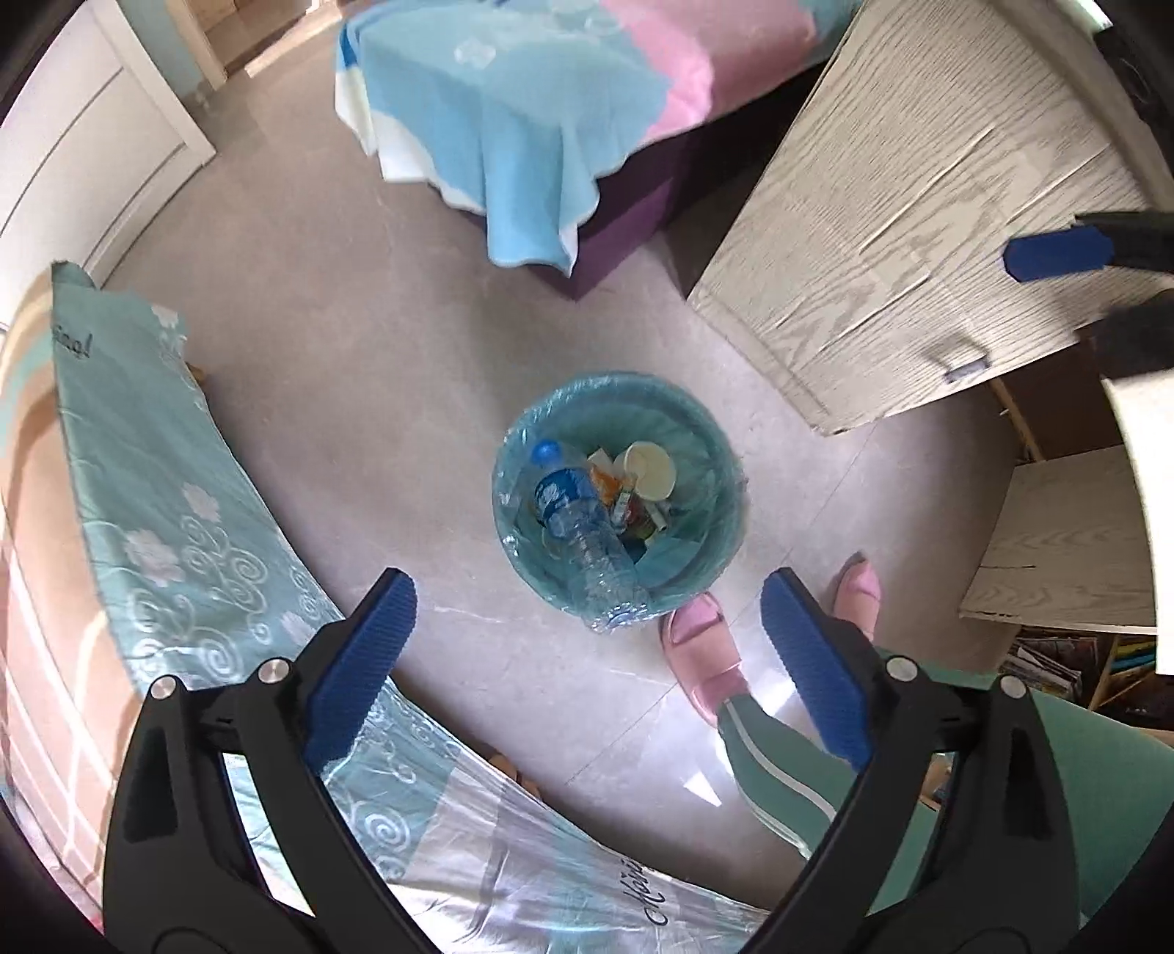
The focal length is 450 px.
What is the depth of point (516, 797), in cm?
48.2
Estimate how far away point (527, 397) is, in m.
0.708
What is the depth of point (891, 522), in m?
0.737
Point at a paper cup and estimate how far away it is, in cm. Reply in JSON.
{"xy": [646, 470], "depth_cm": 57.9}
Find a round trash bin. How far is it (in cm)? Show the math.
Location: (715, 455)
Endpoints: (512, 565), (723, 431)
Size in pixels = √((723 - 512)² + (565 - 431)²) = 250 px
True size ≈ 24.7 cm
Distance from the camera = focal length · true size / size in pixels = 450 · 24.7 / 250 = 44.5 cm
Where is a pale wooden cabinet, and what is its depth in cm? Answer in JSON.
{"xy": [917, 191], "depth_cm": 27.6}
